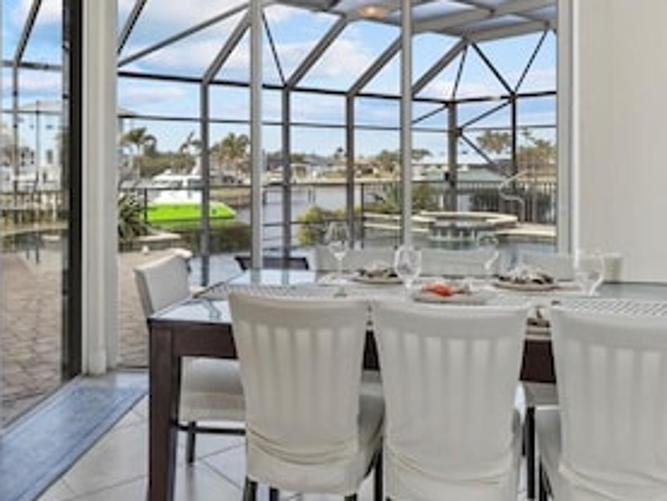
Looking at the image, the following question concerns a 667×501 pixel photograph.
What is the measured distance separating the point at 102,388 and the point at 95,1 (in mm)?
2316

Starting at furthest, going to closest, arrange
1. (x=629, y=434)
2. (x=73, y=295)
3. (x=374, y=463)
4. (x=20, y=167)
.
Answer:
(x=73, y=295), (x=20, y=167), (x=374, y=463), (x=629, y=434)

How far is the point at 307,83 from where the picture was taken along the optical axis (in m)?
4.26

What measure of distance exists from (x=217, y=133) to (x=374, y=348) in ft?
8.20

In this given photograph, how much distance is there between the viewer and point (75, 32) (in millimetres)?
3968

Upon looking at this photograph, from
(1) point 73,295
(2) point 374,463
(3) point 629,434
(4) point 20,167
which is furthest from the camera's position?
(1) point 73,295

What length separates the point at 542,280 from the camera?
2.68 metres

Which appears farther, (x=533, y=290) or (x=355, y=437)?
(x=533, y=290)

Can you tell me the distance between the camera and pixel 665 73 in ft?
11.6

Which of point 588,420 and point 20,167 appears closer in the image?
point 588,420

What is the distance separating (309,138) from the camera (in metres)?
4.35

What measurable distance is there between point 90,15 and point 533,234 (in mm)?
3007

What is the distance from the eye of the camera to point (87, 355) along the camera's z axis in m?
4.22

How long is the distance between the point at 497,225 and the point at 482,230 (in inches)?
3.7

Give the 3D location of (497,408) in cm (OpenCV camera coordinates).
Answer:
(45, 43, 199)

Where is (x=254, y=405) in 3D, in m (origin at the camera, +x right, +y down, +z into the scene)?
(-0.25, 0.47, 2.20)

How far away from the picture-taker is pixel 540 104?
161 inches

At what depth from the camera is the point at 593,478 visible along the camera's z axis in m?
1.99

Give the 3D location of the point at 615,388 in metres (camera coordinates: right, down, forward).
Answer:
(0.73, 0.35, 1.87)

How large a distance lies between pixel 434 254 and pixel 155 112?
2143mm

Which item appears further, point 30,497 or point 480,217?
point 480,217

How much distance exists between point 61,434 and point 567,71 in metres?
3.32

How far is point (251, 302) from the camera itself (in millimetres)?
2063
